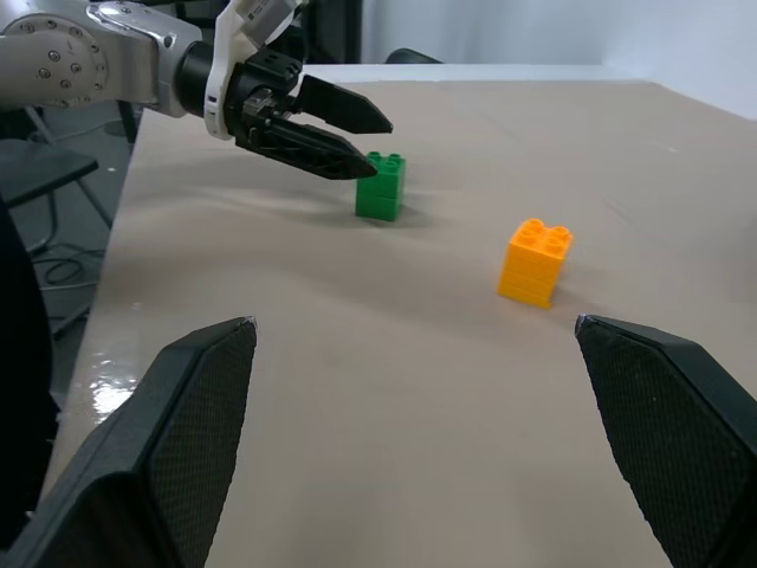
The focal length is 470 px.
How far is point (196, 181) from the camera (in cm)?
37.2
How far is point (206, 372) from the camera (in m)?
0.07
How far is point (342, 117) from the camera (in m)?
0.35
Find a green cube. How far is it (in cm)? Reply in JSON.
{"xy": [369, 206], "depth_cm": 33.6}
